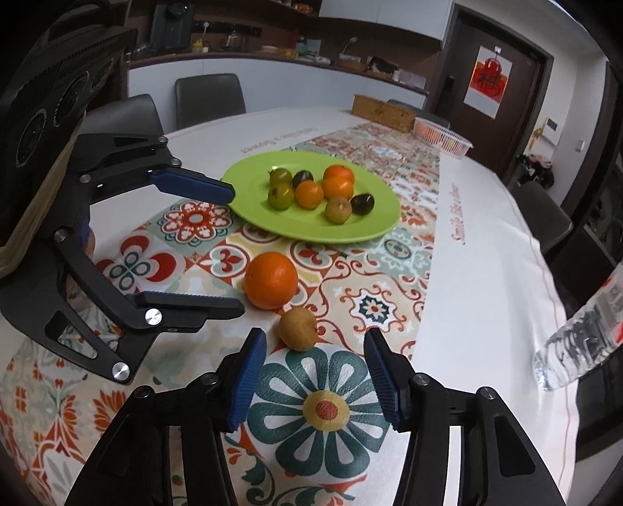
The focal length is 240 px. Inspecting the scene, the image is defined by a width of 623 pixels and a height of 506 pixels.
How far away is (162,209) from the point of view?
0.234 meters

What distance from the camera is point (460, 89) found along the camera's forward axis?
4.606ft

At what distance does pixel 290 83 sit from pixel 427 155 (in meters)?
1.274

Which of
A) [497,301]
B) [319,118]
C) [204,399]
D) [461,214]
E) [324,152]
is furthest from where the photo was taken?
[319,118]

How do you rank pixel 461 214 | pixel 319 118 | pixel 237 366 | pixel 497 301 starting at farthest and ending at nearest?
pixel 319 118 > pixel 461 214 > pixel 497 301 > pixel 237 366

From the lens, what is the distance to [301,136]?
0.486m

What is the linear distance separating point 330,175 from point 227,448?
29.7cm

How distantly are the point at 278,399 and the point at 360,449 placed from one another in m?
0.060

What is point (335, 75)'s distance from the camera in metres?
1.479

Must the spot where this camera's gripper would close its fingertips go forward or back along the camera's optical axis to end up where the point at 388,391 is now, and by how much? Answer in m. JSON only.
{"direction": "back", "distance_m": 0.048}

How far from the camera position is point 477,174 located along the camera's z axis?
66.3 cm

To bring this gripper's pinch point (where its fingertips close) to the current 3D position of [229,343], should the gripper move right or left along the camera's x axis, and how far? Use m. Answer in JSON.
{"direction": "left", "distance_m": 0.059}

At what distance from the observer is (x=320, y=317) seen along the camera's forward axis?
17.7 cm

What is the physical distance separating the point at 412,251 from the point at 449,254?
0.063 meters

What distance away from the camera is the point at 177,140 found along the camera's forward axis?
0.402 m

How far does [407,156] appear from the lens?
536 millimetres

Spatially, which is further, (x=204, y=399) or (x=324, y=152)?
(x=324, y=152)

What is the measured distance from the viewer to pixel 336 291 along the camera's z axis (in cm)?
19.8

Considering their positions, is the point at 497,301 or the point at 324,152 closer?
the point at 497,301

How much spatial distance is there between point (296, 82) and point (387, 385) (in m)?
1.887

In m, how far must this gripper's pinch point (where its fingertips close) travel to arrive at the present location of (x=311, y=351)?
0.034

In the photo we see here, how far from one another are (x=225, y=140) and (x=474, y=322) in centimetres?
51.2

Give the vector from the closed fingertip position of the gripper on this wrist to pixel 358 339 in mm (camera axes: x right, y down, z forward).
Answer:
(31, 16, 40)

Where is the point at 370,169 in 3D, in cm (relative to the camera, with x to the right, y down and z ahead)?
(10.1, -18.0, 40.6)

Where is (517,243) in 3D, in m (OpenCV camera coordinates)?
(0.411, -0.051, 0.359)

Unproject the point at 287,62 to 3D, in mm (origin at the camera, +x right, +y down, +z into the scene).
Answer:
(-186, -1373, 1157)
